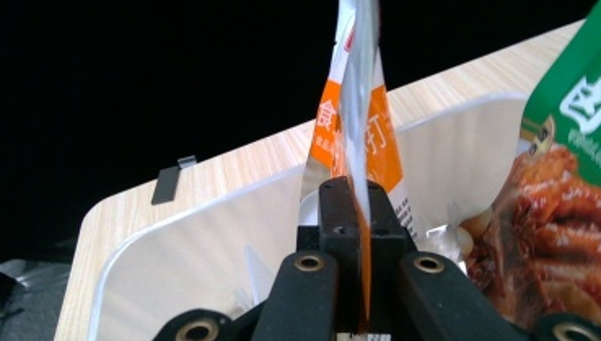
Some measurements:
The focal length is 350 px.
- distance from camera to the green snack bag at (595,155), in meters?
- The depth is 0.133 meters.
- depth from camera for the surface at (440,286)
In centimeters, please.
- Close to 6.2 centimeters.
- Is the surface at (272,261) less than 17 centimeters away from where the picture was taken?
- No.
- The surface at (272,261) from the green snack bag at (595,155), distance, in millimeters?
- Around 170 millimeters, point to point.
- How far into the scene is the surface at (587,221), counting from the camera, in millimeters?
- 128 millimeters or so.
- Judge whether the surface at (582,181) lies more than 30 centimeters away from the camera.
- No.
